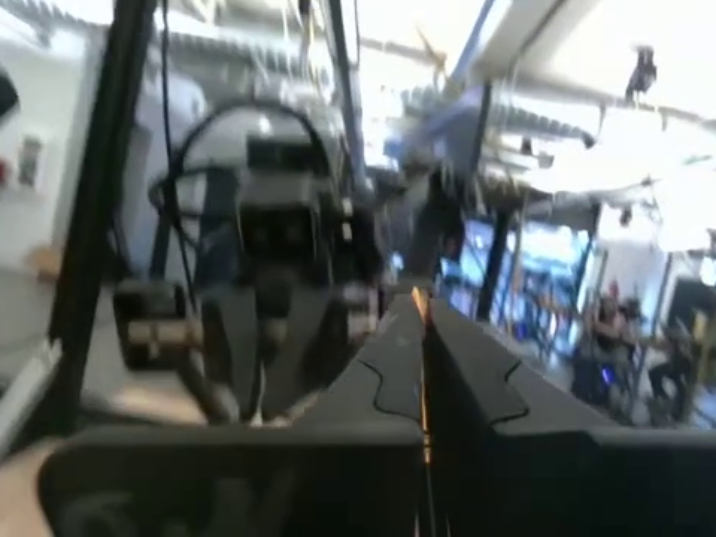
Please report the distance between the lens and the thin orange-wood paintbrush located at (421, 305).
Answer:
4.0 in
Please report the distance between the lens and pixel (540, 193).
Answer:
196.3 in
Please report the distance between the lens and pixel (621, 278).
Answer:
184.1 in
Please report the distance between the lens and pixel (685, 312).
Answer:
162.5 in
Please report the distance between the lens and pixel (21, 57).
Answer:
181.6 in
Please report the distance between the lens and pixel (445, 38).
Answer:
155.2 in
